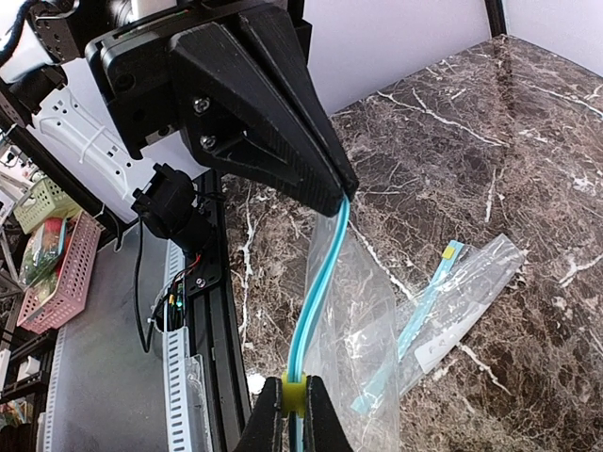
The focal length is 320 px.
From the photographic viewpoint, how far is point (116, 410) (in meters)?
0.38

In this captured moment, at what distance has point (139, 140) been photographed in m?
0.13

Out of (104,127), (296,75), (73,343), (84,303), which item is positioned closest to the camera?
(296,75)

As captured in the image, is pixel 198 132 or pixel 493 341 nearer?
pixel 198 132

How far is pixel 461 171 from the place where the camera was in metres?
0.37

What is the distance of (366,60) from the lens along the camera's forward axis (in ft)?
1.86

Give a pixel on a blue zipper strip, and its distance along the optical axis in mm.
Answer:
[316,293], 101 mm

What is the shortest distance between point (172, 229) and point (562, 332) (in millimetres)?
480

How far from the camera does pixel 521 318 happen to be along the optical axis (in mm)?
239

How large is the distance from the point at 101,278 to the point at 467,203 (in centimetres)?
70.3

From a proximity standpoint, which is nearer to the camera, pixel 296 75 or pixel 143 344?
pixel 296 75

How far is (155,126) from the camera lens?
0.421 feet

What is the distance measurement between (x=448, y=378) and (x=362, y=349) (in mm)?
91

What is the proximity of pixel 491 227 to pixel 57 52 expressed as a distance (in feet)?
1.41

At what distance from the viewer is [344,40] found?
534 mm

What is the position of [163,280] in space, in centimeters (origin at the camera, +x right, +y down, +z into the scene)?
(-21.8, 9.0, 51.2)

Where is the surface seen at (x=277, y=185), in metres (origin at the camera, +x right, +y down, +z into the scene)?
(-0.006, -0.016, 0.120)

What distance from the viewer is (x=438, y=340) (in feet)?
0.85

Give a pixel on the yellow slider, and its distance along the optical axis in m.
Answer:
(294,396), 0.087 m
